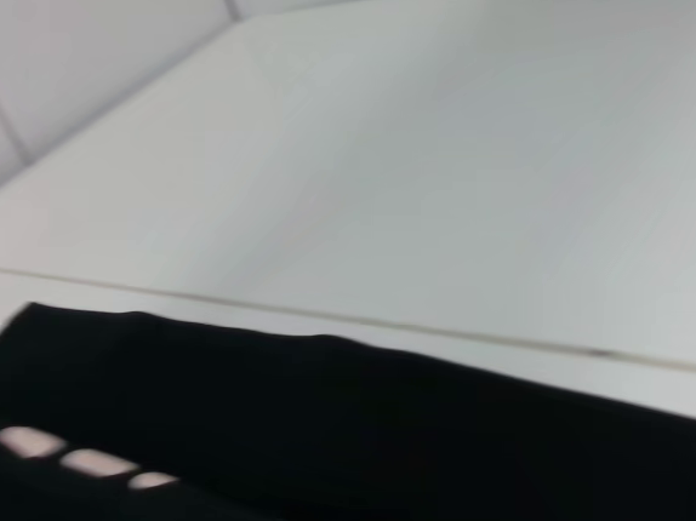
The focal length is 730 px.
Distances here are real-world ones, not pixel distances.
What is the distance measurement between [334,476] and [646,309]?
0.595ft

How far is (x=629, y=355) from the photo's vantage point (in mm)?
358

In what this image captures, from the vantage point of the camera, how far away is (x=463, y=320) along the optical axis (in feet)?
1.362

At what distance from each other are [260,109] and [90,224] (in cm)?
22.5

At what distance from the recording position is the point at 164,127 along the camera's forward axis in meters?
0.853

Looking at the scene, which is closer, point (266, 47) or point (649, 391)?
point (649, 391)

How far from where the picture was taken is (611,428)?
0.321 m

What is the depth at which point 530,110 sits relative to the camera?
606 millimetres

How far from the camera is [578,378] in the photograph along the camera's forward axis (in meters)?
0.354

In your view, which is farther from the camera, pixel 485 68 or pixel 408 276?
pixel 485 68

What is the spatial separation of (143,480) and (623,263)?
0.285 meters

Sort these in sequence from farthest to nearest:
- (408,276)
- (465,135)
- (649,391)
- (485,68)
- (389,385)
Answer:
(485,68)
(465,135)
(408,276)
(389,385)
(649,391)

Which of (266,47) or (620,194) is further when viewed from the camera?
(266,47)

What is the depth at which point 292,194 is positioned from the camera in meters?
0.614

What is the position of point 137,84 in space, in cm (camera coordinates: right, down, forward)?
(-28.7, -24.1, 102.4)

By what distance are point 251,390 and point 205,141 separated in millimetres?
419

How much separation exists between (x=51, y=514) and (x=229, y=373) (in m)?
0.117

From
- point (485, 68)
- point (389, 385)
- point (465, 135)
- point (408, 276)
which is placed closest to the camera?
point (389, 385)

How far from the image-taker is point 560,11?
0.771m

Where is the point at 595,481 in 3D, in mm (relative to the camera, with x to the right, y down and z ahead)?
(102, 91, 302)

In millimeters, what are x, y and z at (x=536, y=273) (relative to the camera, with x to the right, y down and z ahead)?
(111, 8, 430)

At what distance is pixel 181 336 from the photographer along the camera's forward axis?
0.486 m

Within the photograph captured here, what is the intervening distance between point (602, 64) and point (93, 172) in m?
0.524
